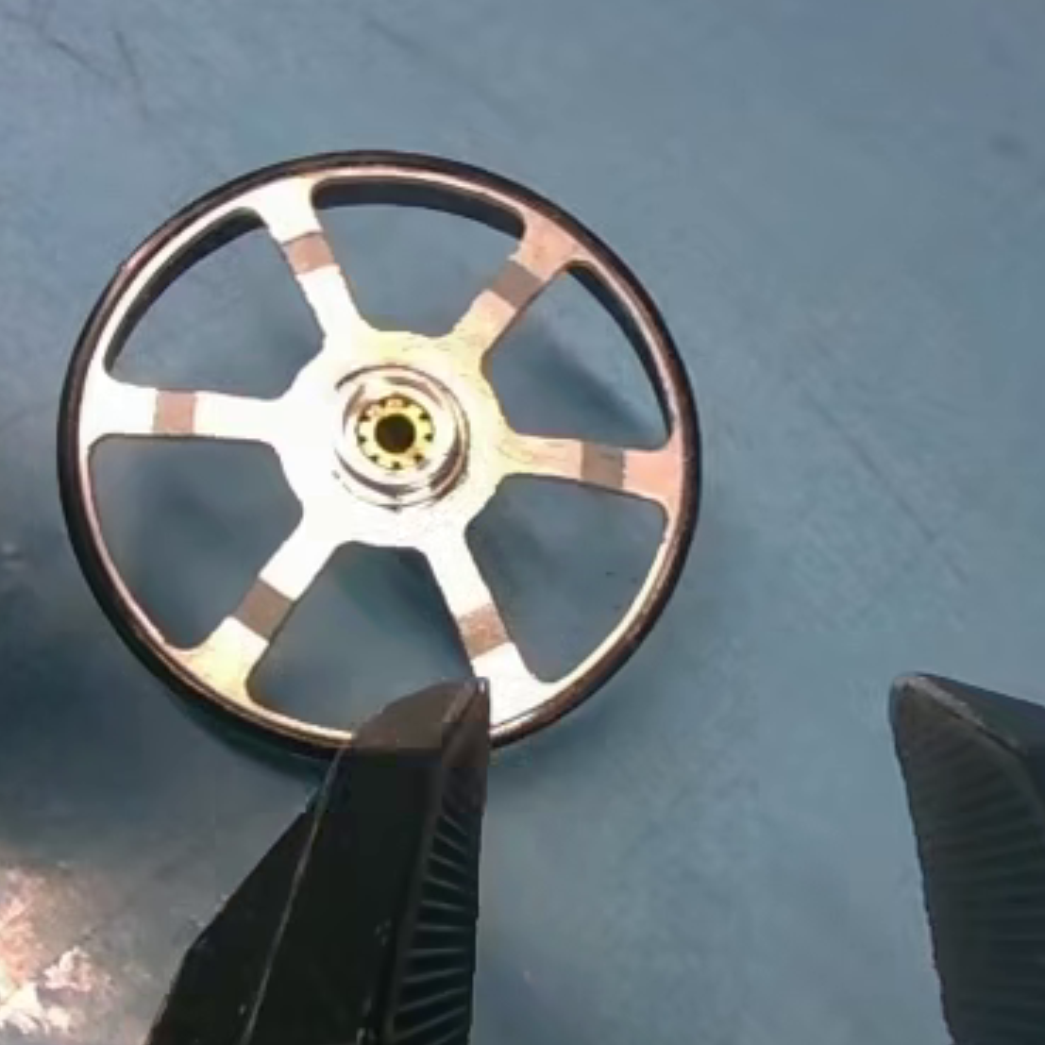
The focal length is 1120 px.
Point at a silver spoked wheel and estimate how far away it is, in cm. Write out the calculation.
Position in the image: (392, 437)
Edge pixels: (60, 469), (696, 430)
Apparent size = sqrt((696 - 60)^2 + (469 - 430)^2) = 637 px
True size ≈ 8.5 cm
Depth = focal length * true size / apparent size = 1120 * 8.5 / 637 = 14.9 cm
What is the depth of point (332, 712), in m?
0.156
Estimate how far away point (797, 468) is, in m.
0.195
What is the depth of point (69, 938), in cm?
13.7
